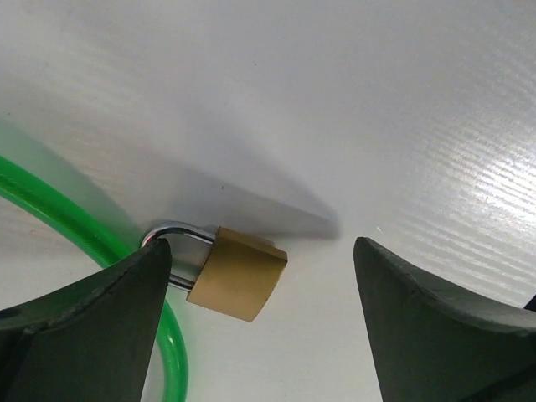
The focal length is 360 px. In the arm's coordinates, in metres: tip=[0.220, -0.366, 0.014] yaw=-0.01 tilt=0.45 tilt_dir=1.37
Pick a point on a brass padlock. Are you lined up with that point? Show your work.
Brass padlock: pixel (231, 289)
Going straight down, the gripper lands at: (261, 243)
Gap right in the picture ≈ -0.013 m
Gap up in the picture ≈ -0.020 m
Picture right, in the arm's axes = (cos(yaw), sin(yaw)) = (cos(-0.01), sin(-0.01)) = (1.000, -0.010)
Picture up, in the arm's axes = (-sin(yaw), cos(yaw)) = (0.010, 1.000)
Move = gap right × picture right + gap up × picture up = -0.013 × (1.000, -0.010) + (-0.020) × (0.010, 1.000) = (-0.013, -0.020) m
New position = tip + move = (0.220, -0.366) + (-0.013, -0.020) = (0.207, -0.386) m
Distance to move = √((-0.013)² + (-0.020)²) = 0.024 m
Lined up (within 0.02 m)? 0.024 ≥ 0.02, so no
